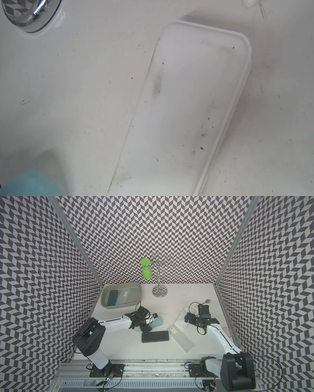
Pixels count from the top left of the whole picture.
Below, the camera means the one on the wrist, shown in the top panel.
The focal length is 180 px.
Operator: Compute the depth of the spot at (175, 155) in camera coordinates.
Robot: Approx. 15.5 centimeters
Operator: So is the white case seen at (183, 127) further from the camera than 30 centimeters, would you say?
Robot: No
Operator: From the viewpoint of this shot, is the spot at (242, 57) under 40 centimeters away?
Robot: Yes
Operator: How far back from the lens is the spot at (197, 15)?
Robot: Approx. 20.4 centimeters
Operator: What's the 3D distance the white case seen at (183, 127) to the spot at (175, 155)?
Robot: Approx. 2.4 centimeters
